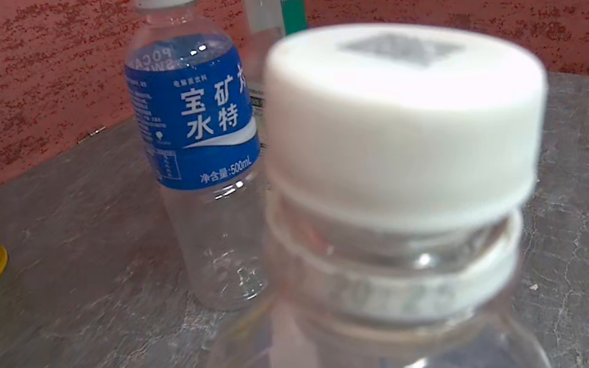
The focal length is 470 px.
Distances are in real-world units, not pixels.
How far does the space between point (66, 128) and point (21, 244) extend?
21.4 cm

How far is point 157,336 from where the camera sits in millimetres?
332

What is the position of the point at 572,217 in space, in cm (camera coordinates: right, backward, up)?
(22.5, -34.8, -2.6)

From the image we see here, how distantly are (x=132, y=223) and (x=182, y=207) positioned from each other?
0.167 metres

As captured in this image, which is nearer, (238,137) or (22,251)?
(238,137)

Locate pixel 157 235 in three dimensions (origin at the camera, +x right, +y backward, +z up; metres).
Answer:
(-0.111, -0.424, -0.040)

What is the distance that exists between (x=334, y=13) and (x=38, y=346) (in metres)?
0.658

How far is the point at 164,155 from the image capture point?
10.96 inches

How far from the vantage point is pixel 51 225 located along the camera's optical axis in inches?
18.28

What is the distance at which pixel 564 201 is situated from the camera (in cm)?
36.4

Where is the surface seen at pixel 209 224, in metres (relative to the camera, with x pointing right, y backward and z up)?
(-0.049, -0.304, -0.023)

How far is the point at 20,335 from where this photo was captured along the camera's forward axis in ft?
1.170

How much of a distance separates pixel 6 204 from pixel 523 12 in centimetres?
66.8

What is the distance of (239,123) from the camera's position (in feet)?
0.917

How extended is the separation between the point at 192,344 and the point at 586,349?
24.5cm

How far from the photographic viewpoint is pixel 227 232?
1.019 ft

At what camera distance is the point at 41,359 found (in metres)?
0.335

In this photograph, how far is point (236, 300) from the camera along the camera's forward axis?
338 mm

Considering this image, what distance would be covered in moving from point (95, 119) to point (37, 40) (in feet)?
0.360
